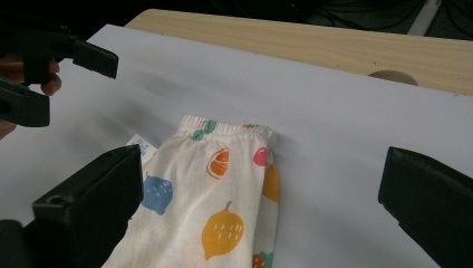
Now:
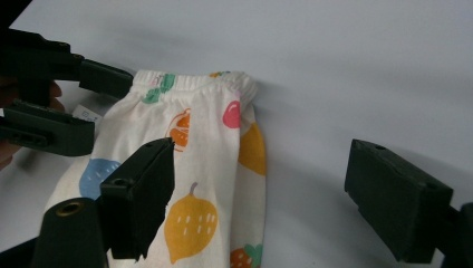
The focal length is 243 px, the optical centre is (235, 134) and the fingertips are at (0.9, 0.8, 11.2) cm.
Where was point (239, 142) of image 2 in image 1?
[264, 176]
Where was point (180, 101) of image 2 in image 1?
[219, 141]
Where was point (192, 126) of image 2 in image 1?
[231, 161]
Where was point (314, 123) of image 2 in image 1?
[316, 169]
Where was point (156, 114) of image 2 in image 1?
[200, 149]
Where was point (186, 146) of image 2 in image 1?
[224, 175]
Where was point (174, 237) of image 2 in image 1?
[210, 240]
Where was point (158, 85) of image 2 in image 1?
[203, 128]
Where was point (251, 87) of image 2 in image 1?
[273, 138]
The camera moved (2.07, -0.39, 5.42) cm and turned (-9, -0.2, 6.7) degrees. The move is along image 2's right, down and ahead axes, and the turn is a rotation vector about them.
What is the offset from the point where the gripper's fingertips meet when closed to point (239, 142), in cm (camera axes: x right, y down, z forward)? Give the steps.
Same point in image 1: (264, 176)
Lens distortion: small
Without the rotation = (264, 176) rotated by (9, 0.2, -6.7) degrees = (267, 134)
Disparity in x = 267 - 239 = 28 px
Pixels from centre = 267 - 235 = 32 px
Depth = (focal length × move right - pixels from centre × move ahead) / disparity = (243 × 2.07 - 32 × 5.42) / 28 = (503.01 - 173.44) / 28 = 329.57 / 28 = 11.8 cm
Right of the camera = (x - centre x) × depth / focal length = (239 - 235) × 11.8 / 243 = 0.2 cm
Down from the camera = (y - centre y) × depth / focal length = (142 - 134) × 11.8 / 243 = 0.4 cm
From the fingertips = (right, down, depth) - fingertips = (0.2, 0.4, 11.8) - (0.9, 0.8, 11.2) = (-0.7, -0.4, 0.6) cm
Between the fingers? maybe
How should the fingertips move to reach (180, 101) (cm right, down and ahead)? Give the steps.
Same point in image 1: (219, 141)
Lens distortion: small
Without the rotation = (219, 141) rotated by (9, 0.2, -6.7) degrees = (218, 105)
Disparity in x = 218 - 180 = 38 px
Pixels from centre = 218 - 235 = -17 px
Depth = (focal length × move right - pixels from centre × move ahead) / disparity = (243 × 2.07 - (-17) × 5.42) / 38 = (503.01 - (-92.14)) / 38 = 595.15 / 38 = 15.7 cm
Right of the camera = (x - centre x) × depth / focal length = (180 - 235) × 15.7 / 243 = -3.6 cm
Down from the camera = (y - centre y) × depth / focal length = (101 - 134) × 15.7 / 243 = -2.1 cm
From the fingertips = (right, down, depth) - fingertips = (-3.6, -2.1, 15.7) - (0.9, 0.8, 11.2) = (-4.5, -2.9, 4.5) cm
Between the fingers? no
